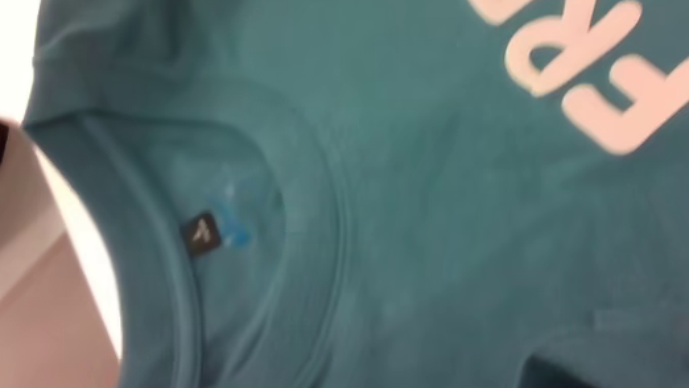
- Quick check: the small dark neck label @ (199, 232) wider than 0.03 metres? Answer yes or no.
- No.
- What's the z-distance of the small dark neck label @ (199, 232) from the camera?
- Estimated at 33.8 centimetres.
